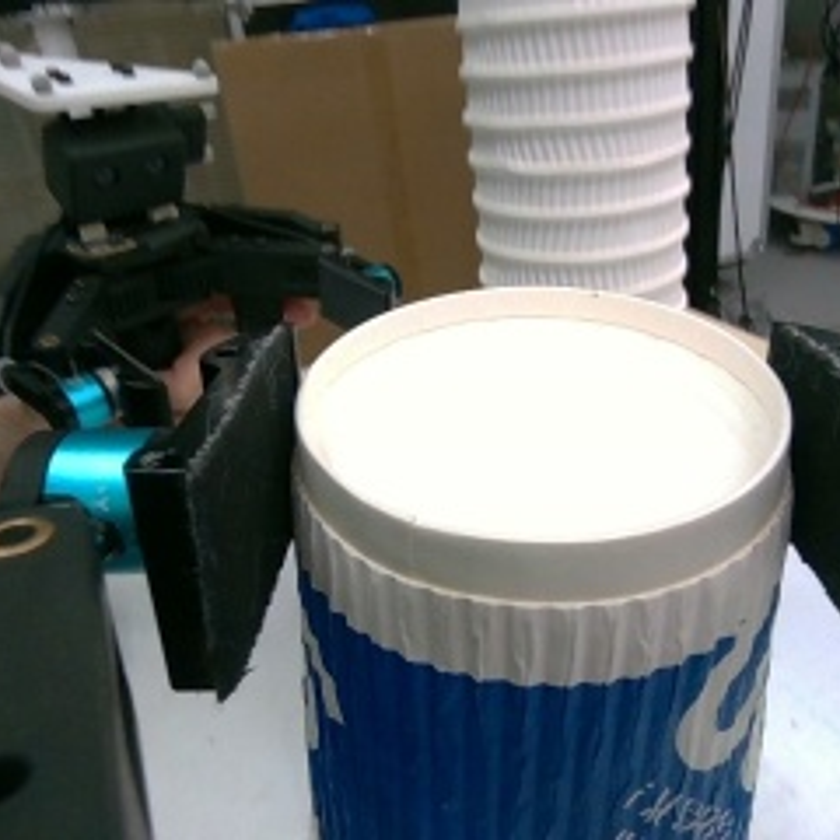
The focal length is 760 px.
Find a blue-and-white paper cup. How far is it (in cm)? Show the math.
Pixel: (547, 428)
Endpoints: (302, 563), (778, 563)
Size in pixels = 778 − 302 = 476 px
Actual size ≈ 5.4 cm
Depth = focal length × actual size ÷ size in pixels = 760 × 5.4 ÷ 476 = 8.6 cm
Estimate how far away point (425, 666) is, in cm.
7.8
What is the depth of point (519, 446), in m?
0.087
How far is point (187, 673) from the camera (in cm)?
8.0
